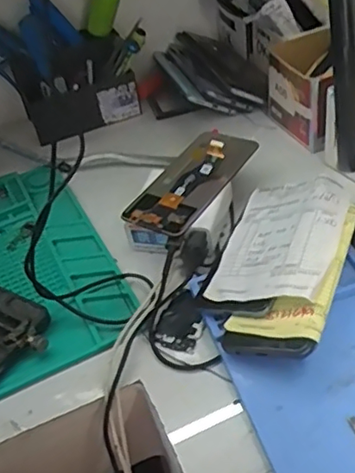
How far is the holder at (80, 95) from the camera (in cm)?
75.5
